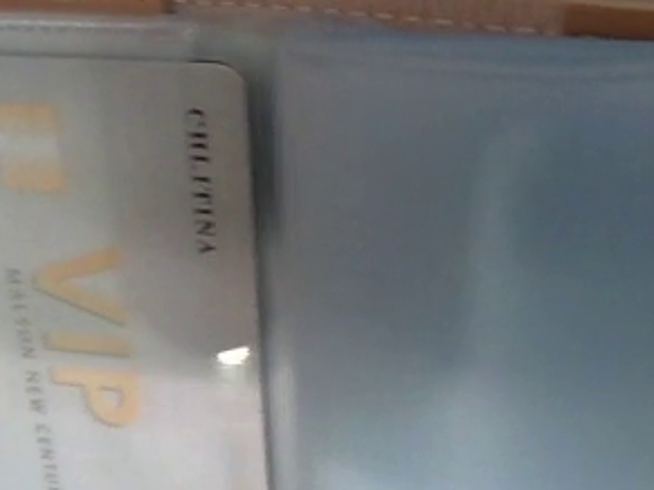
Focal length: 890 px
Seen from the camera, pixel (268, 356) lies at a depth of 10.8 cm.
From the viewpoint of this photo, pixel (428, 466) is 9.9 cm away.
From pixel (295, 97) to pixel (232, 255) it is 2.2 cm.
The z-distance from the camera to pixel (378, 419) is 10.0 cm.
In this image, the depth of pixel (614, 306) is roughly 8.6 cm.
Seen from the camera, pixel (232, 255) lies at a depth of 10.3 cm.
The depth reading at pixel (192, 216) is 10.2 cm.
